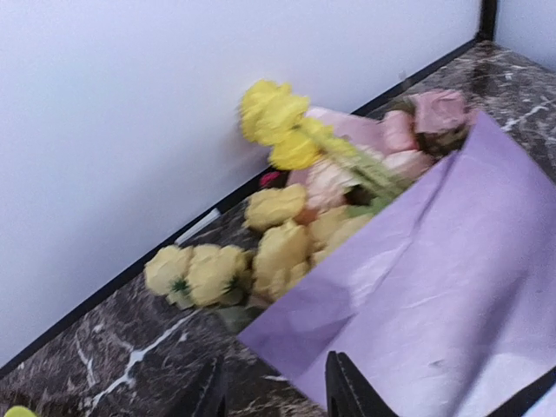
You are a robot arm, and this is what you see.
the yellow bloom @ (296, 152) - width: 4 cm
nearest pick (the yellow bloom @ (296, 152), the lilac paper @ (437, 297)): the lilac paper
the yellow bloom @ (296, 152)–the lilac paper @ (437, 297) distance: 15 cm
